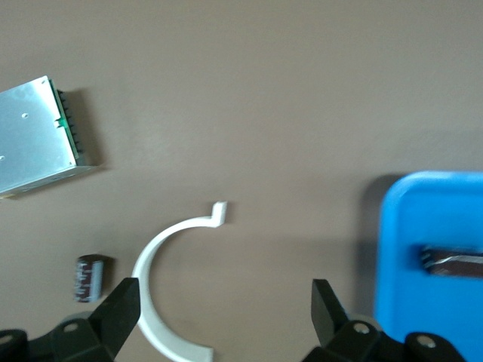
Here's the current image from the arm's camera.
Query: Am I closer to the dark electrolytic capacitor located at (89, 268) or to the silver metal box located at (41, 154)?
Result: the dark electrolytic capacitor
